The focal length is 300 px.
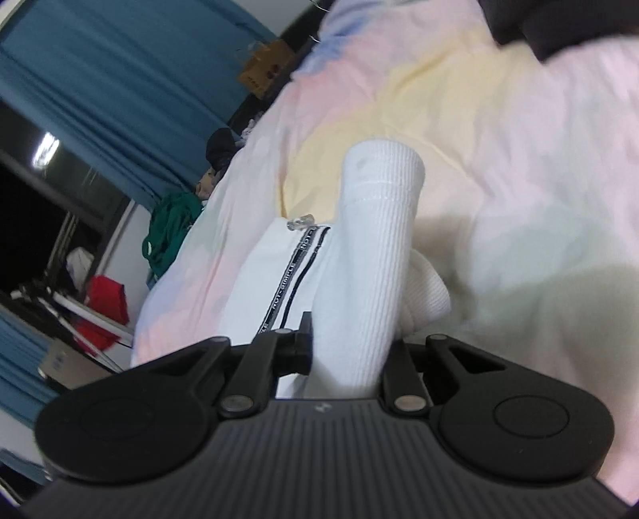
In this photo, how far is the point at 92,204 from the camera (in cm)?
148.1

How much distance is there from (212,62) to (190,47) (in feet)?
0.626

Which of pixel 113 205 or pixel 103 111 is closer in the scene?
pixel 103 111

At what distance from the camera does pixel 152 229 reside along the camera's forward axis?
1.326 m

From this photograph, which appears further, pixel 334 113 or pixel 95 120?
pixel 95 120

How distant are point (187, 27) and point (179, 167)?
38.65 inches

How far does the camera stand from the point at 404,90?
299 mm

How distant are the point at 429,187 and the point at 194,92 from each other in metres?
1.836

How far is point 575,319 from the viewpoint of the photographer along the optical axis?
10.5 cm

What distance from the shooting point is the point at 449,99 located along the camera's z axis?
0.783 feet

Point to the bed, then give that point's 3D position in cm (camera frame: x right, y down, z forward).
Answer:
[519, 160], at (13.2, -6.3, 16.5)

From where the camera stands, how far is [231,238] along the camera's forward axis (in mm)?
425

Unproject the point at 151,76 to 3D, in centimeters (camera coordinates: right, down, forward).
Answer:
(-104.4, -105.2, 132.1)

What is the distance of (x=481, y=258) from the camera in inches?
6.13

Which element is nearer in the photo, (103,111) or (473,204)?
(473,204)

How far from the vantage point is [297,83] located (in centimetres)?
59.0

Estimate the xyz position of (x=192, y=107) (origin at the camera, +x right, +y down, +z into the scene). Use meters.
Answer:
(-0.821, -0.883, 1.540)

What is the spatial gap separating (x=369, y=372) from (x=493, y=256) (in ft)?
0.389
